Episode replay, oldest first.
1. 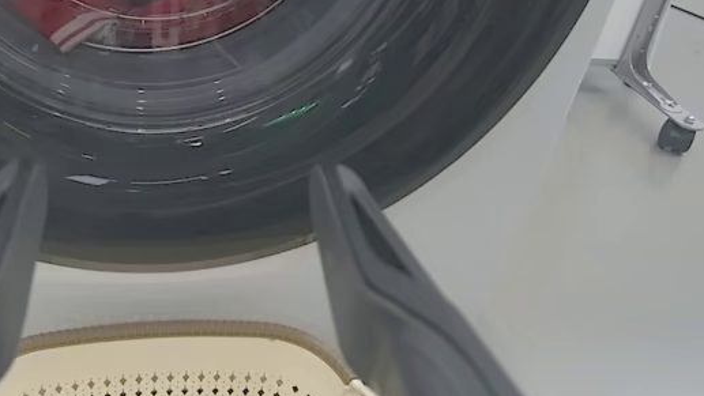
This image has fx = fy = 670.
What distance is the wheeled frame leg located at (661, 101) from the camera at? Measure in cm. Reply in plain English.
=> Approximately 116.1 cm.
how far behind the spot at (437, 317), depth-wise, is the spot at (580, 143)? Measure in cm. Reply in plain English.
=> Looks like 104.9 cm.
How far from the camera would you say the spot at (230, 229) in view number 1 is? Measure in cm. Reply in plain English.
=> About 40.1 cm from the camera.
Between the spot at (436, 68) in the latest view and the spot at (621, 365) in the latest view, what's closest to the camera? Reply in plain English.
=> The spot at (436, 68) in the latest view is closer.
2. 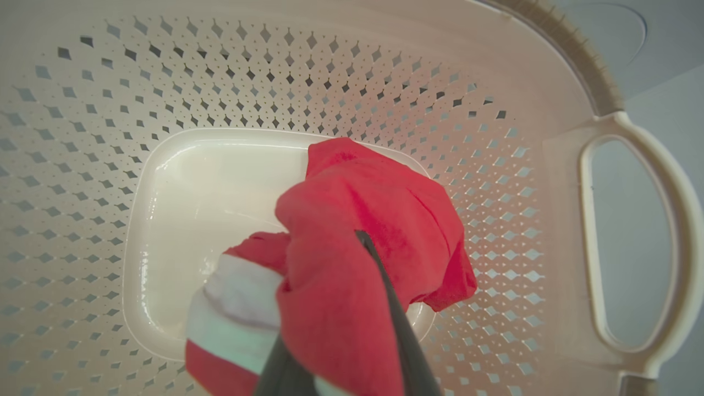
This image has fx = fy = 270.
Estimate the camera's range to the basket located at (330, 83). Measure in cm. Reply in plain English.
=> Roughly 20.4 cm from the viewpoint.
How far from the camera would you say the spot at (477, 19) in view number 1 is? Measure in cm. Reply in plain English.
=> The camera is 37.1 cm from the spot at (477, 19) in view number 1.
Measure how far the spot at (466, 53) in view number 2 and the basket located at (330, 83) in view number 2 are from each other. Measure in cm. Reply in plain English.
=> My estimate is 9.7 cm.
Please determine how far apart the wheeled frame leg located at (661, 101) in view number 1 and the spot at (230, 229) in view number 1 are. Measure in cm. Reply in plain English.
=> Roughly 95.5 cm.
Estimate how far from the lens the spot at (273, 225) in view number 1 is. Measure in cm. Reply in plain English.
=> It's about 40.8 cm away.
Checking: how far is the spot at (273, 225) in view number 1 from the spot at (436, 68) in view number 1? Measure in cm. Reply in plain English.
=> About 13.2 cm apart.
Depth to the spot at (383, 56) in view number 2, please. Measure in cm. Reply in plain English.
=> Around 18.3 cm.
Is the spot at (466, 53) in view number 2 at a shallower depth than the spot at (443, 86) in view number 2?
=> Yes
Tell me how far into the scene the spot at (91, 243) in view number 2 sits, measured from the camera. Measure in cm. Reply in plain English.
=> That's 15.6 cm.
